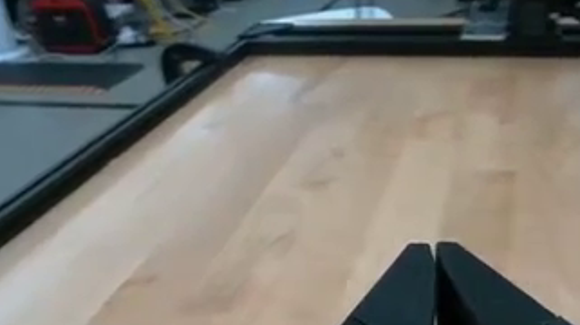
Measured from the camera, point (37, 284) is 396 mm away.
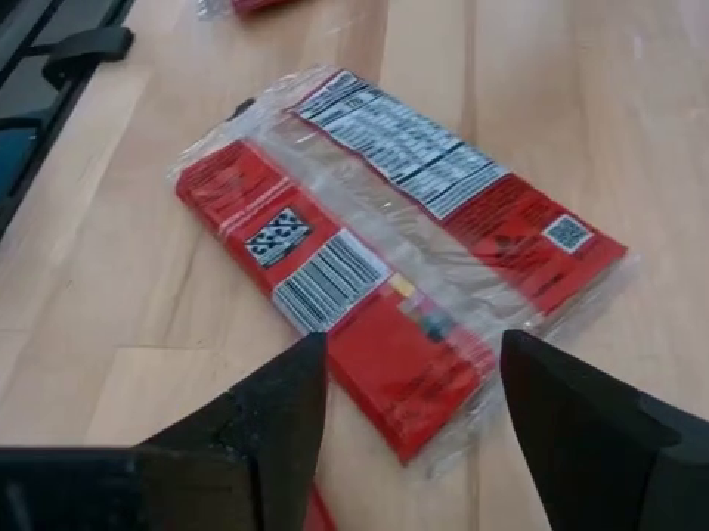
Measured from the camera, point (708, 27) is 206 mm away.
